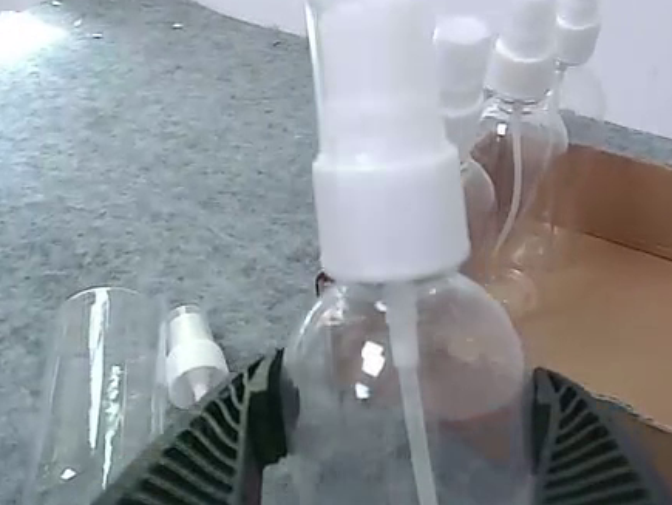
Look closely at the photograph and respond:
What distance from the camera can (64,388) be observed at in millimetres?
313

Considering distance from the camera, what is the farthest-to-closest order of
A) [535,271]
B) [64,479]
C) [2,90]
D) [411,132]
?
[2,90] → [535,271] → [64,479] → [411,132]

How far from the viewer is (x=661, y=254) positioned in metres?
0.394

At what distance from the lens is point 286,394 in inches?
4.73

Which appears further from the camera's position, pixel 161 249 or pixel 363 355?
pixel 161 249

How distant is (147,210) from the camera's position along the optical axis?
42.0cm

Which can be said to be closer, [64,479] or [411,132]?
[411,132]

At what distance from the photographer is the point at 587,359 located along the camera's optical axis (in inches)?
13.27

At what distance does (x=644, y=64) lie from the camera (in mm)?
510

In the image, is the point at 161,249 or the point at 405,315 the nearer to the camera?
the point at 405,315

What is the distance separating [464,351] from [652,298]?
0.299 m

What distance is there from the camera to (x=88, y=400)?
0.306 metres

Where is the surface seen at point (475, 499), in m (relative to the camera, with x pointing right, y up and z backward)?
(0.023, -0.040, -0.113)

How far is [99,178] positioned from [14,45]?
26.7 centimetres

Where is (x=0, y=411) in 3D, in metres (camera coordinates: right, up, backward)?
(-0.138, -0.066, -0.306)

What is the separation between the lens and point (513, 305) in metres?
0.360

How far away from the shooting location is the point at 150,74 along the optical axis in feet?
1.940

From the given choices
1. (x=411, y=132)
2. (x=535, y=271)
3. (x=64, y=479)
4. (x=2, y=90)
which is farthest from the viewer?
(x=2, y=90)

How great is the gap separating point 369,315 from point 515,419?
0.030 meters

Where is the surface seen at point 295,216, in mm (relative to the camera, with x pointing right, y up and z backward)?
(-24, 21, -418)

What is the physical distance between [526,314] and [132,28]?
495 millimetres

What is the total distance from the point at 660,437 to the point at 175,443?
18.0cm

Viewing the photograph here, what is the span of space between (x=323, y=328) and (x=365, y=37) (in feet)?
0.153
